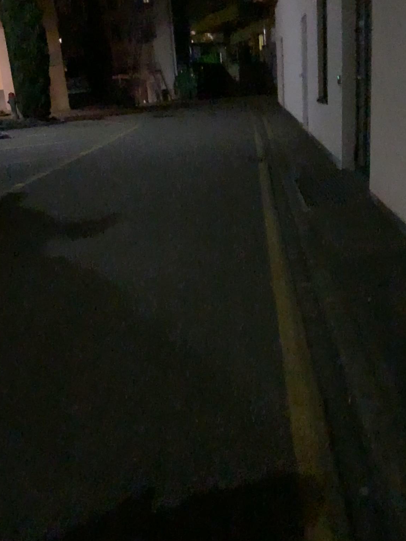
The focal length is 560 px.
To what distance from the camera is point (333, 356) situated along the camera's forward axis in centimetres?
271

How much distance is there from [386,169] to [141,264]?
7.00ft

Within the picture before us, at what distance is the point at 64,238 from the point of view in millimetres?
4931

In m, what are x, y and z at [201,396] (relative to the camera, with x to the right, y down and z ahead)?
(-0.01, 0.56, 2.46)

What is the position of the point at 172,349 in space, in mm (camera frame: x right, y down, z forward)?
(-157, 409, 2907)

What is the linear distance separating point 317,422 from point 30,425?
3.90 ft

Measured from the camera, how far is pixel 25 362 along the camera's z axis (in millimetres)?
2885

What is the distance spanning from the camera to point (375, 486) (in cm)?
182

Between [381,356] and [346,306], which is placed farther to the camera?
[346,306]

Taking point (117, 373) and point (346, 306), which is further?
point (346, 306)

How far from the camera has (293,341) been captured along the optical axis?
2903mm

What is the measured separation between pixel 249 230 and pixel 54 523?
3.39m

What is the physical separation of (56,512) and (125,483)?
0.79ft

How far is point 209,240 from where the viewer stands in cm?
466

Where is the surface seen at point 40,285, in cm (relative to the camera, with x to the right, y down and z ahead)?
(-112, 11, 391)

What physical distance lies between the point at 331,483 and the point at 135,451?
2.39ft

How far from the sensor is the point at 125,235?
16.2ft

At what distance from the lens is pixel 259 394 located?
2.44 meters

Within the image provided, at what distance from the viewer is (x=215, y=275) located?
12.9 feet

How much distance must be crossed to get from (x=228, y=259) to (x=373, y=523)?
8.79ft
